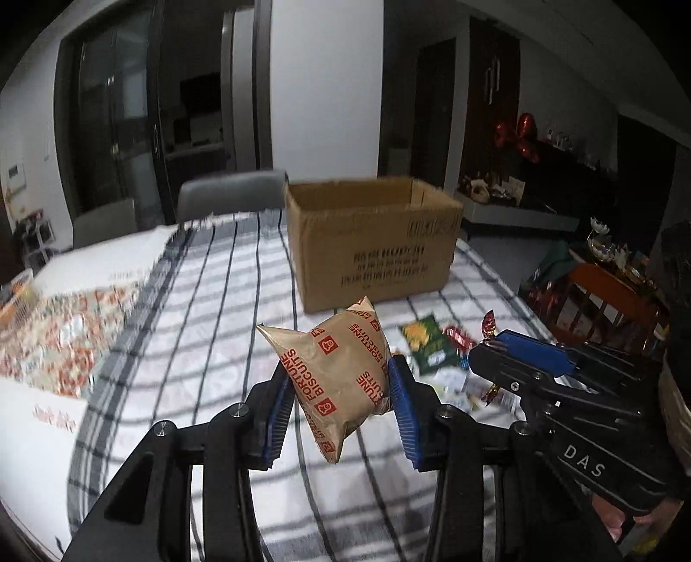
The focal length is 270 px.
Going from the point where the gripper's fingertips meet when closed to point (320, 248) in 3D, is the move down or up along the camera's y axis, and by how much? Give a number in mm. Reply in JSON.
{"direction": "up", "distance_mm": 88}

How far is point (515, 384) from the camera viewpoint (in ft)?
0.349

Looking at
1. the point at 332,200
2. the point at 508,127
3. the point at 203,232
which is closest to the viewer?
the point at 332,200

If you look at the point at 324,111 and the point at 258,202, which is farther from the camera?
the point at 324,111

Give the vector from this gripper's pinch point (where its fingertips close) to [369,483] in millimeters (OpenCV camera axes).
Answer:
(25, 138, 66)

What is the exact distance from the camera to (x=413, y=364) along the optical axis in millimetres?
309

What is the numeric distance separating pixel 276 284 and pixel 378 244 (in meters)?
0.195

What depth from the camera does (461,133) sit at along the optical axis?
2.063 meters

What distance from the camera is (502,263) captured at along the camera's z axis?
1948mm

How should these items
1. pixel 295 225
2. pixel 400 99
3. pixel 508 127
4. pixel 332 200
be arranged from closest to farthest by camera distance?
pixel 295 225, pixel 332 200, pixel 508 127, pixel 400 99

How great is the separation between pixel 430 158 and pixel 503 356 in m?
3.292

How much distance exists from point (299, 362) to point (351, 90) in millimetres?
1497

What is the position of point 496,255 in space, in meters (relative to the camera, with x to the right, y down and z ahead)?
(1.356, -0.338, 2.039)

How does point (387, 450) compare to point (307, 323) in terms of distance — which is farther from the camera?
point (307, 323)

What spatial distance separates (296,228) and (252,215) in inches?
17.83

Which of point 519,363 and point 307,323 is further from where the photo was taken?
point 307,323

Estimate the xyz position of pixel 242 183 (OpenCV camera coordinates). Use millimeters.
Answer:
(-305, -338, 720)

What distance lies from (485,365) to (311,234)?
22.8 centimetres

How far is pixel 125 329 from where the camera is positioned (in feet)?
1.095

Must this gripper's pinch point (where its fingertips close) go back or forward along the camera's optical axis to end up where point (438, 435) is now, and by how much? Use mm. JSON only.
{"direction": "back", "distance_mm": 61}

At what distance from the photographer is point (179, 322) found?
0.357 m

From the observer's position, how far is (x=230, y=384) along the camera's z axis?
28.0 centimetres

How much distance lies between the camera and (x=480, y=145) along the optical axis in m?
2.055

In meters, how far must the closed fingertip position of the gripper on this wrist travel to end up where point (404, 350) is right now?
0.216

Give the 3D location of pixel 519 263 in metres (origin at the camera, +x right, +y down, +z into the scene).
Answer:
(1.560, -0.274, 1.961)

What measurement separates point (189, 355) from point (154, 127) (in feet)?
5.197

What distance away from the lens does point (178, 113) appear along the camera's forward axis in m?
2.471
